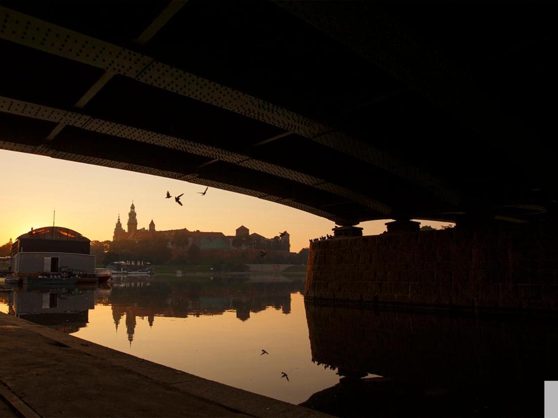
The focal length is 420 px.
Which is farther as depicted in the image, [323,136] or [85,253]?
[85,253]

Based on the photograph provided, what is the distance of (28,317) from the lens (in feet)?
62.9

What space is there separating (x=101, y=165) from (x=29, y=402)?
451 inches

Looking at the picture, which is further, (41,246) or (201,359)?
(41,246)

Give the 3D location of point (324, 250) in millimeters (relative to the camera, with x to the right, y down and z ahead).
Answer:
(3180, 2955, 29899)

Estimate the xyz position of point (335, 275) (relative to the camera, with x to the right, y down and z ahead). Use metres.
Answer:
(3.77, 4.50, 28.52)

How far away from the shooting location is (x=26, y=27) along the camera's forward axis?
7.06 meters

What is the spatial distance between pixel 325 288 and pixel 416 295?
7.02 meters

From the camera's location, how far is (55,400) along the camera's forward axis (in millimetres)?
5172

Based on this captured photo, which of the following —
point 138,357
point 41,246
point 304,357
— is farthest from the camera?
point 41,246

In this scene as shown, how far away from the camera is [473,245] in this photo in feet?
71.9

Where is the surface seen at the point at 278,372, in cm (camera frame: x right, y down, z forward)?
(-2, 390, 1000)

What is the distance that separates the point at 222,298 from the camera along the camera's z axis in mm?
36435

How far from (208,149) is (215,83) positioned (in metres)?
4.75

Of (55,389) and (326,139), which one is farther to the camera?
(326,139)

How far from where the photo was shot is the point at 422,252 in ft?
78.1

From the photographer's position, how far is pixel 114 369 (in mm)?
7410

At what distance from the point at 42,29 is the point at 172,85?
2738 mm

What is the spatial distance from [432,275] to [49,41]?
21213 millimetres

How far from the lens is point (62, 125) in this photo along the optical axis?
12.0 m

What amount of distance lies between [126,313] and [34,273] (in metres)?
37.1

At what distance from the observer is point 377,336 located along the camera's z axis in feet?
50.8

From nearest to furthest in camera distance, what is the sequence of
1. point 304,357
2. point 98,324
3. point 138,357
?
point 138,357
point 304,357
point 98,324
